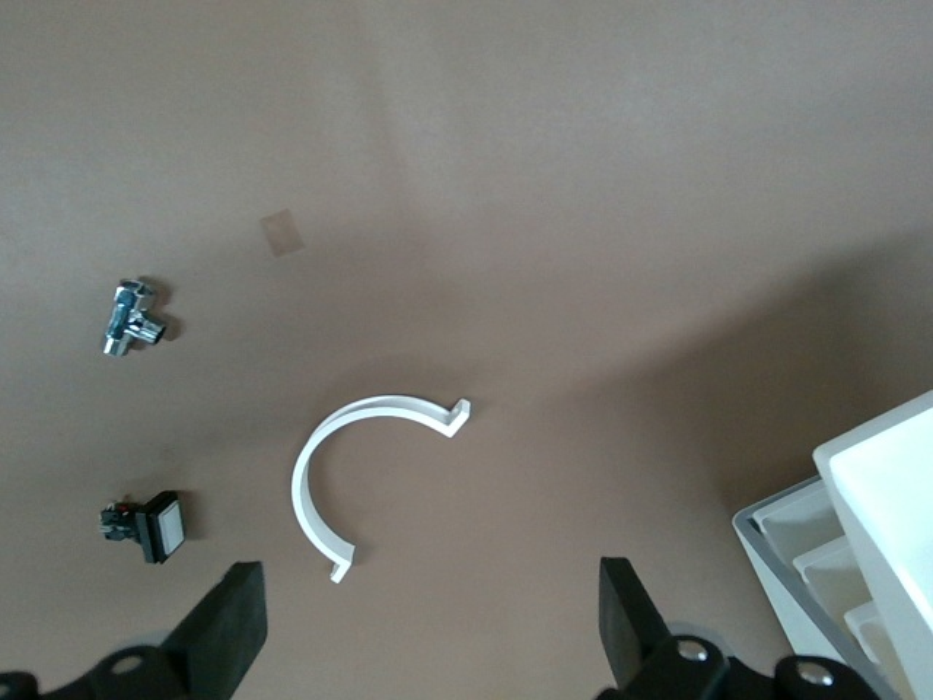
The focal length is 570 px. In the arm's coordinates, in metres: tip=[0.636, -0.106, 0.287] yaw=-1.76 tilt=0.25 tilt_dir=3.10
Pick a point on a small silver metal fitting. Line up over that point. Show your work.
Small silver metal fitting: at (133, 315)
Where the gripper would land: (442, 313)
Error right in the image ≈ -0.229 m
Error up in the image ≈ 0.010 m
Image right, in the arm's axes = (cos(yaw), sin(yaw)) = (cos(-1.76), sin(-1.76)) = (-0.188, -0.982)
Image up, in the arm's axes = (-sin(yaw), cos(yaw)) = (0.982, -0.188)
Move = error right × image right + error up × image up = -0.229 × (-0.188, -0.982) + 0.010 × (0.982, -0.188) = (0.053, 0.223) m
Goal = tip + move = (0.636, -0.106) + (0.053, 0.223) = (0.689, 0.117) m
Length of the move = √(0.053² + 0.223²) = 0.229 m
Already lined up (within 0.02 m)? 0.229 ≥ 0.02, so no
